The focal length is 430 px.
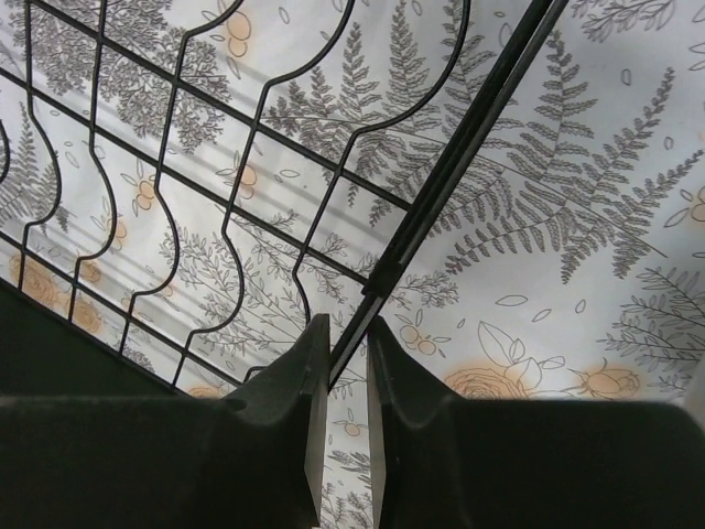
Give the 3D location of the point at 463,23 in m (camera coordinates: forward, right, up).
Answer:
(0.144, 0.037, 0.083)

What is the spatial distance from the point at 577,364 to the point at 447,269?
0.225 ft

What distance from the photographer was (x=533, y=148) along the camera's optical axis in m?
0.153

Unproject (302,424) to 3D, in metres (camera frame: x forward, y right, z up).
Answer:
(0.064, -0.007, -0.023)

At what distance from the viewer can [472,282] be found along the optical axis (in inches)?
7.19

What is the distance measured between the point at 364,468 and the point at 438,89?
210 mm

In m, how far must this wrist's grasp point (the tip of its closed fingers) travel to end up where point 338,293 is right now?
0.059

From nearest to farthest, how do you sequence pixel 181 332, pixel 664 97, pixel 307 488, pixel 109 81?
1. pixel 307 488
2. pixel 664 97
3. pixel 109 81
4. pixel 181 332

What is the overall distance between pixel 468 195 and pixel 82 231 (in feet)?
0.713

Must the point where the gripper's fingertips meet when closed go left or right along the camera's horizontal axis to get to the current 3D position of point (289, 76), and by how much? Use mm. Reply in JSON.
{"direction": "left", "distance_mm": 24}

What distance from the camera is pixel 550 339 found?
182 mm

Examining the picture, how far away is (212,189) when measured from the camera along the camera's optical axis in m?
0.206

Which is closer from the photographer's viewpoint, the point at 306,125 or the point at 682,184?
the point at 682,184

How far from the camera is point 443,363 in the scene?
20.5 centimetres

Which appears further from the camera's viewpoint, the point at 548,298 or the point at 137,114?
the point at 137,114

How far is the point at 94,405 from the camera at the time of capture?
0.034 meters

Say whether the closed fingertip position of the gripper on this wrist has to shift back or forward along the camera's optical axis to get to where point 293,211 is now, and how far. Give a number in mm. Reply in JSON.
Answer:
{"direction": "forward", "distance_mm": 47}

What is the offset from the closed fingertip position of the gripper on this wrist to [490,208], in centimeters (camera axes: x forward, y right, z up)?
(1.8, 5.5, 4.2)

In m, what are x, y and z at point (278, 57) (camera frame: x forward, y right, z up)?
(0.170, -0.029, 0.083)

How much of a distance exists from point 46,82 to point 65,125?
0.81 inches

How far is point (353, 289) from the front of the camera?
204 mm

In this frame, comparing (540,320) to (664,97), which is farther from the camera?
(540,320)

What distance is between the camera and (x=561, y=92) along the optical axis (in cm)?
14.3

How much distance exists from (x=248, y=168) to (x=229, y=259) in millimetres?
51

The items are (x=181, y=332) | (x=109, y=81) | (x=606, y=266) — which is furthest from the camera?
(x=181, y=332)

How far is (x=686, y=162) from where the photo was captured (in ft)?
0.460

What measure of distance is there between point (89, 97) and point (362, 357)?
18.4 centimetres
